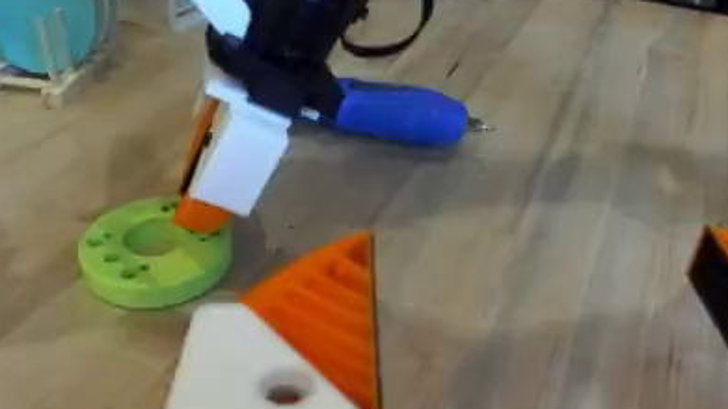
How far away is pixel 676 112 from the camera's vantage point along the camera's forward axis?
2.084ft

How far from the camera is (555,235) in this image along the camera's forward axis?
0.472 meters

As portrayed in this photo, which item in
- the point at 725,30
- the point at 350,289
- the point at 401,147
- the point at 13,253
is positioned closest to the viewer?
the point at 350,289

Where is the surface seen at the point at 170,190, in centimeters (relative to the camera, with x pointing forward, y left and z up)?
(49.2, 13.9, 1.0)

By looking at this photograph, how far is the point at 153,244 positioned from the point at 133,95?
22.3 centimetres

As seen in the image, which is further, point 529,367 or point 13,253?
point 13,253

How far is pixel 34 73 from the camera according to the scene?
24.43 inches

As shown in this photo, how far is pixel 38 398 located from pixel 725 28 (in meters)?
0.840

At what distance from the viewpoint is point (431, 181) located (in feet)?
1.700

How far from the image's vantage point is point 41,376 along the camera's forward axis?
35.2 centimetres

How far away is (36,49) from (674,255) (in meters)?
0.550

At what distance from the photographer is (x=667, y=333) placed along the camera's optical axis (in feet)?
1.311

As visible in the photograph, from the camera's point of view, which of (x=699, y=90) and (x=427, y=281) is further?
(x=699, y=90)

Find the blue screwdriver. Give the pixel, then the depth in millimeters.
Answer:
(393,114), 534 millimeters

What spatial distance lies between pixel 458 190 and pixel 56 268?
0.280 m

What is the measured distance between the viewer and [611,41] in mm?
769

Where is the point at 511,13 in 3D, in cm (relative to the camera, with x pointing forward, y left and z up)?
(82.5, -17.9, 23.2)

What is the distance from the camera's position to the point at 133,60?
0.666 m
